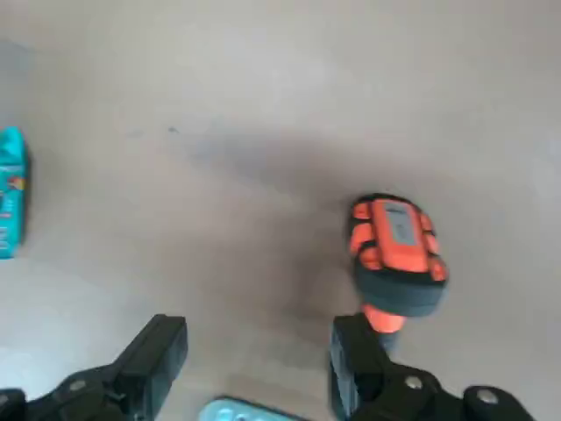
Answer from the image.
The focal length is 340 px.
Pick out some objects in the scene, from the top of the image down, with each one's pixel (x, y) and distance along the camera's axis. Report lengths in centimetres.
light blue plastic object: [13, 165]; 30.2 cm
orange and black screwdriver: [400, 273]; 23.8 cm

